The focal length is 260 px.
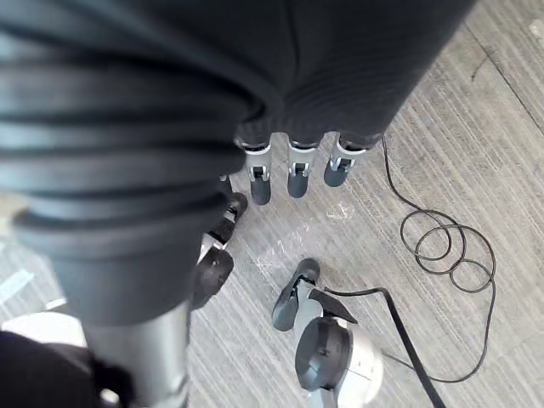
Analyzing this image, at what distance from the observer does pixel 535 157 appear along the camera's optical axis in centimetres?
66.3

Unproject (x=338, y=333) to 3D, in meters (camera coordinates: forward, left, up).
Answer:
(0.352, -0.100, -0.164)

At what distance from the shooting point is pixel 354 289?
0.699 m

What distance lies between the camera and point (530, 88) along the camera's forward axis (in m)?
0.647

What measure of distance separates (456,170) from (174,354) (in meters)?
0.794

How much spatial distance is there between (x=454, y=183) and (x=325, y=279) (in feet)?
1.379

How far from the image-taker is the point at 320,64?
65mm

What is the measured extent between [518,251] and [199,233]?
94.6 centimetres

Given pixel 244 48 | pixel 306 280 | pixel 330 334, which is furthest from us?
pixel 306 280

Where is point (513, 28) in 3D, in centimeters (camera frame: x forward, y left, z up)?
(63.4, -64.0, 48.1)

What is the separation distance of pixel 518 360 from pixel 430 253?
0.438 meters

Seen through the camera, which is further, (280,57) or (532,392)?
(532,392)

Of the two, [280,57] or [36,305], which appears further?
[36,305]

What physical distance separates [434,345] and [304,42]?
90.5cm

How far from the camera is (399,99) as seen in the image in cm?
8.1

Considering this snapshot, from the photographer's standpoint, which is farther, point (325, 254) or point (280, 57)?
point (325, 254)

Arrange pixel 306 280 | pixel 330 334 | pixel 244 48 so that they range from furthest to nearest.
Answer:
1. pixel 306 280
2. pixel 330 334
3. pixel 244 48

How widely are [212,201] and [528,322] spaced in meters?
1.048

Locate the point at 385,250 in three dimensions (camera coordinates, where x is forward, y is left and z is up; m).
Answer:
(0.688, -0.322, -0.096)

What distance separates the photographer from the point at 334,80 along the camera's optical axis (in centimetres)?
7.2

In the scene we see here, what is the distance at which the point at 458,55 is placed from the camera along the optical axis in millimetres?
642

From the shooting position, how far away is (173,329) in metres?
0.098

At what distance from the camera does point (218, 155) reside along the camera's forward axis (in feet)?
0.197
